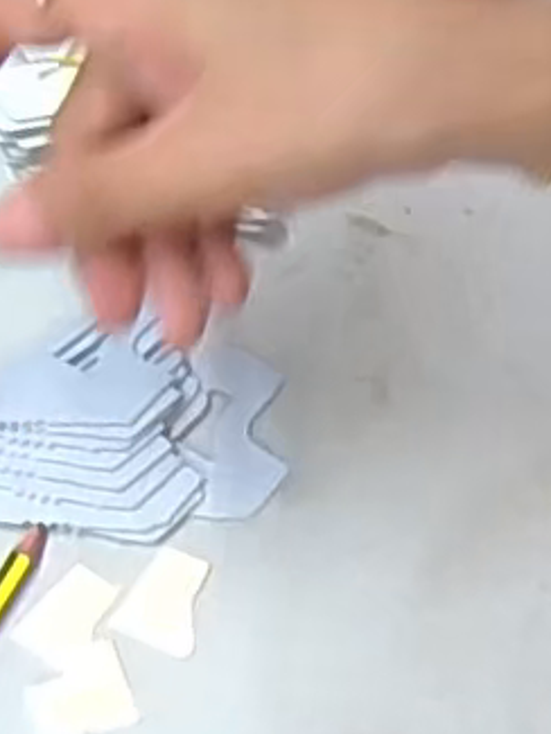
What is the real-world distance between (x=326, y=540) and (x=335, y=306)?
77 millimetres

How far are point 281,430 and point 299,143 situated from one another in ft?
0.465

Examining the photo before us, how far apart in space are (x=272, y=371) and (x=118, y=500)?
63 millimetres

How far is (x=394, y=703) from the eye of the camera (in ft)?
1.199

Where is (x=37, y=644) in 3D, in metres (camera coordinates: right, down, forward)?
(-0.068, 0.079, 0.365)

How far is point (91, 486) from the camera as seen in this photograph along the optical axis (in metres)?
0.377

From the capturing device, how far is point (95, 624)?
369mm

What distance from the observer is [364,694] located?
366mm

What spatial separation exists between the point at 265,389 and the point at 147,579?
6.9cm

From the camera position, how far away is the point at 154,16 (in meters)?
0.267

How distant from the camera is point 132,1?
270 mm

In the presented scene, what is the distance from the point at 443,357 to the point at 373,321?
25 mm

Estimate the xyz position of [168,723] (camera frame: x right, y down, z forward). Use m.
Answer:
(-0.030, 0.099, 0.360)

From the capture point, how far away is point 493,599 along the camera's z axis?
377 millimetres

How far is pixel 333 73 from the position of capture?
0.870ft

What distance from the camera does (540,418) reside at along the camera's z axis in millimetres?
398

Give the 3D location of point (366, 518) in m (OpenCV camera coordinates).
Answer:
(0.028, 0.045, 0.385)
